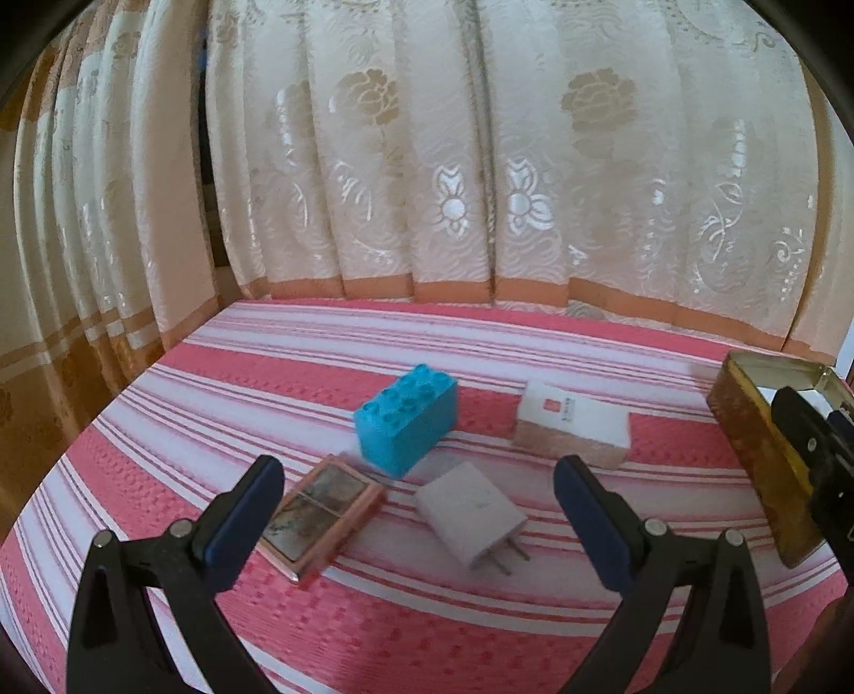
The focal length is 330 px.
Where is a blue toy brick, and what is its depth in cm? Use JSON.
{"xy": [409, 425], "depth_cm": 17.7}
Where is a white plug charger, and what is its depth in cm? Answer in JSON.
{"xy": [470, 513], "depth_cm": 14.4}
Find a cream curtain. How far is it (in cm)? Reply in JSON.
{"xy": [481, 160], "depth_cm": 28.1}
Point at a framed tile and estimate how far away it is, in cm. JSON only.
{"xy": [321, 507], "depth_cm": 15.2}
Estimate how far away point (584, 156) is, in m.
0.274
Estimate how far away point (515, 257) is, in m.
0.336
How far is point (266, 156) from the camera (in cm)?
31.3
